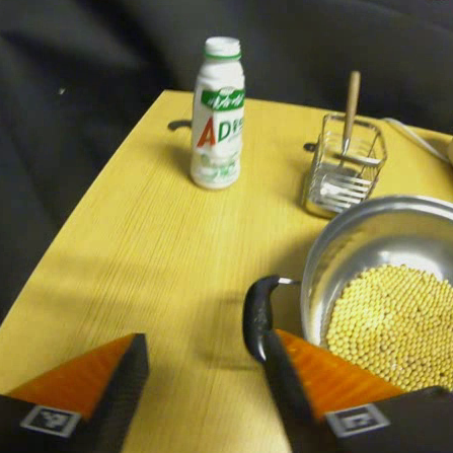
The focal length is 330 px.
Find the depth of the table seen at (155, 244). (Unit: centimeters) about 33.4 cm
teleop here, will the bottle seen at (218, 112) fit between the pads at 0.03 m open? no
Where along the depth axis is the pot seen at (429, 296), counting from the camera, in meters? about 0.280 m
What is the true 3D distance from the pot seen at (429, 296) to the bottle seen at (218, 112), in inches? about 12.7 in
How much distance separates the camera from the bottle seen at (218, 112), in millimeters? about 332 mm
